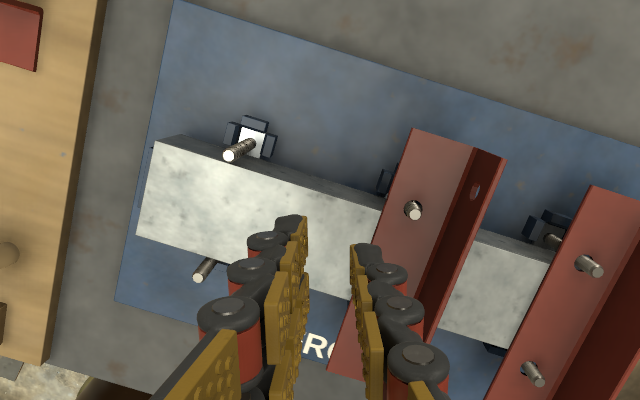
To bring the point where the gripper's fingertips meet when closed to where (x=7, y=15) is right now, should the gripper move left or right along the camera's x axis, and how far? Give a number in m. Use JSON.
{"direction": "left", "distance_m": 0.199}

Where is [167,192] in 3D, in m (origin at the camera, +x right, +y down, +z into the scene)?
(-0.089, -0.004, 0.246)

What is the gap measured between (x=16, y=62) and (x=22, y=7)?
39 mm

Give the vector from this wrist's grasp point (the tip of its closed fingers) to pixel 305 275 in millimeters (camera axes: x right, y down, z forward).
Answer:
(-10, 0, 16)

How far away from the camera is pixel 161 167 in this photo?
0.243 meters

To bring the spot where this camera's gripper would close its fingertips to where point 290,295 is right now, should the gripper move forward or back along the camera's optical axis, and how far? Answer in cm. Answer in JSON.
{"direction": "back", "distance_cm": 3.4}

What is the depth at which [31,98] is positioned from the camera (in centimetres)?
27.8

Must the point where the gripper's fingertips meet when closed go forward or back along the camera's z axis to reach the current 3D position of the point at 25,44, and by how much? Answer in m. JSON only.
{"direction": "forward", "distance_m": 0.101}

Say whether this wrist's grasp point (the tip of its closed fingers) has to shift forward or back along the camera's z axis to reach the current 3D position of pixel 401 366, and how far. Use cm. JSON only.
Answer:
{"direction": "back", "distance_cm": 6.7}

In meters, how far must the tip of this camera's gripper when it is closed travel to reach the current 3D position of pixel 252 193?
0.096

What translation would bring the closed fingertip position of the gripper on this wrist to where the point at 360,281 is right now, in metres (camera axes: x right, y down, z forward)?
(0.011, -0.004, -0.020)

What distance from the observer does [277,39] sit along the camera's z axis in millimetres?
265

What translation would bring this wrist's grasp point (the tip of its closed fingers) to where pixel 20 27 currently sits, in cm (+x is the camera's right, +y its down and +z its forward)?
(-19.2, -14.1, 9.8)

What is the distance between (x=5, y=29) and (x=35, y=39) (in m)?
0.019

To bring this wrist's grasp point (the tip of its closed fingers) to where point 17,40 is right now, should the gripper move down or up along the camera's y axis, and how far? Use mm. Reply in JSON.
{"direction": "up", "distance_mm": 134}

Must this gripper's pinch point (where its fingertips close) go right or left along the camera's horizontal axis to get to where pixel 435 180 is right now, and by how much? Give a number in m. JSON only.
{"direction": "right", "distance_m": 0.061}

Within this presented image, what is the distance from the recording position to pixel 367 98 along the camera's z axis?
271mm

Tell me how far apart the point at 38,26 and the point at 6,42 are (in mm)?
24

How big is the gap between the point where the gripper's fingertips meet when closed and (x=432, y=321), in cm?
8.0

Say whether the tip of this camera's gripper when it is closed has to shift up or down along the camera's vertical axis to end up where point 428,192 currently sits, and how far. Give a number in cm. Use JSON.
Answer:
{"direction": "up", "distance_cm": 3.7}
